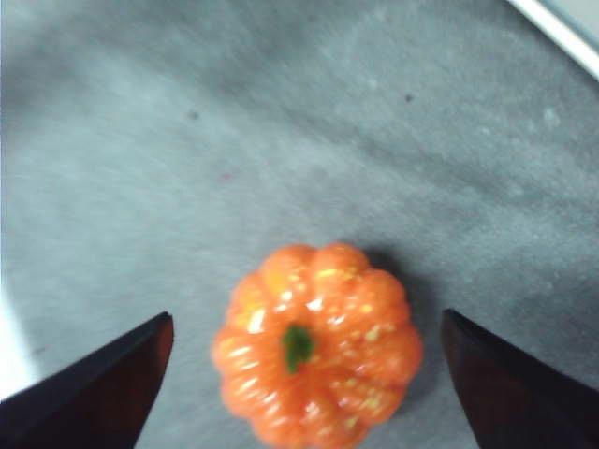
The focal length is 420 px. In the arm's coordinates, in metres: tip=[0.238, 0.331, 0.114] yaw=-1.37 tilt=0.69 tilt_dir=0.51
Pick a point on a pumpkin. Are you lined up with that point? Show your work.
Pumpkin: pixel (317, 344)
Going straight down, the gripper lands at: (330, 328)
Gap right in the picture ≈ -0.005 m
Gap up in the picture ≈ -0.005 m
Picture right, in the arm's axes = (cos(yaw), sin(yaw)) = (cos(-1.37), sin(-1.37)) = (0.199, -0.980)
Picture up, in the arm's axes = (-sin(yaw), cos(yaw)) = (0.980, 0.199)
Move = gap right × picture right + gap up × picture up = -0.005 × (0.199, -0.980) + (-0.005) × (0.980, 0.199) = (-0.006, 0.004) m
New position = tip + move = (0.238, 0.331) + (-0.006, 0.004) = (0.232, 0.335) m
Length of the move = √((-0.006)² + 0.004²) = 0.007 m
Lined up (within 0.02 m)? 0.007 < 0.02, so yes
